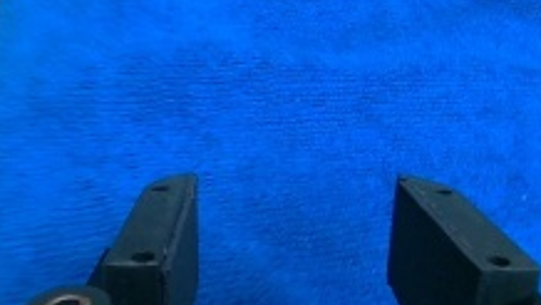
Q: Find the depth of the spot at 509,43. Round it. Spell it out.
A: Eight inches
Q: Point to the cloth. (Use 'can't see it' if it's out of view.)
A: 363,78
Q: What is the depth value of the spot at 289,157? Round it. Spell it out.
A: Six inches
